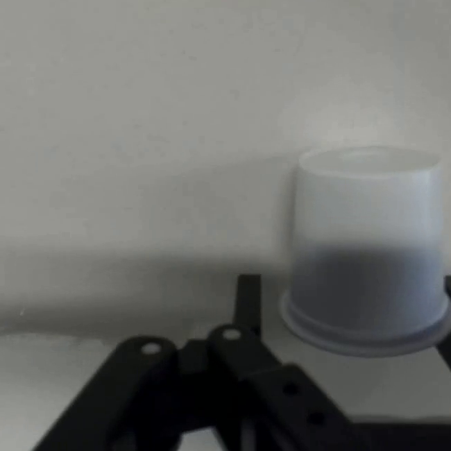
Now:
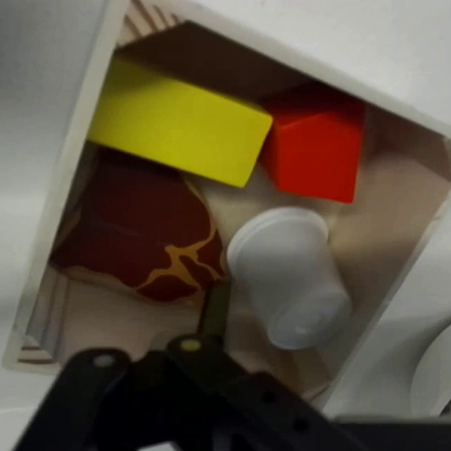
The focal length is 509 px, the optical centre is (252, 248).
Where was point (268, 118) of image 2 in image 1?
out of view
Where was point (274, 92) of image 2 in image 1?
out of view
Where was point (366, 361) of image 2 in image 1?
out of view
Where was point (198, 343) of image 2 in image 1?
on the gripper
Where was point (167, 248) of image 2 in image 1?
out of view
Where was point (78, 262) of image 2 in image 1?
out of view
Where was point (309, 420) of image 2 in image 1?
on the gripper
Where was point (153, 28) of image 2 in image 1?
out of view
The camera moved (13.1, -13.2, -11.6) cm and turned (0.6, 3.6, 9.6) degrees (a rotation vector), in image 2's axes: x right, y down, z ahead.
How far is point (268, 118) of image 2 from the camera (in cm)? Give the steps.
In image 1: out of view, so can't triangulate
Depth ≈ 17.9 cm
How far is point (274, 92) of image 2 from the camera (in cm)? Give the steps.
In image 1: out of view, so can't triangulate
Depth ≈ 20.6 cm
